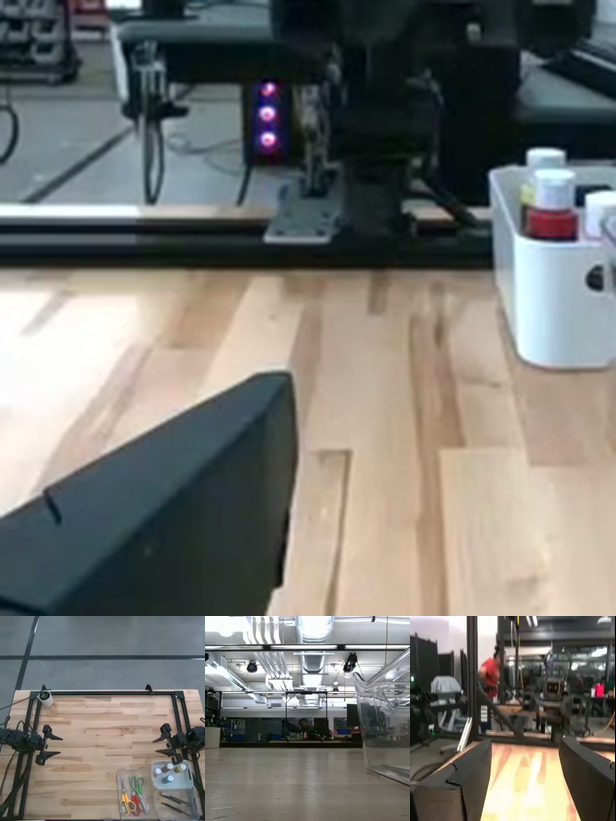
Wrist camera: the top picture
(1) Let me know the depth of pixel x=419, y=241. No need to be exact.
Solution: Approx. 31 in.
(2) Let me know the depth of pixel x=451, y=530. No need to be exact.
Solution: Approx. 17 in.
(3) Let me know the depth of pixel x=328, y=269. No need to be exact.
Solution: Approx. 31 in.
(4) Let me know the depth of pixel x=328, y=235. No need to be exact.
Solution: Approx. 31 in.
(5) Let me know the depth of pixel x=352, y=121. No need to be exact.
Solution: Approx. 29 in.
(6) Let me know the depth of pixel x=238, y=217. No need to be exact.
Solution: Approx. 33 in.
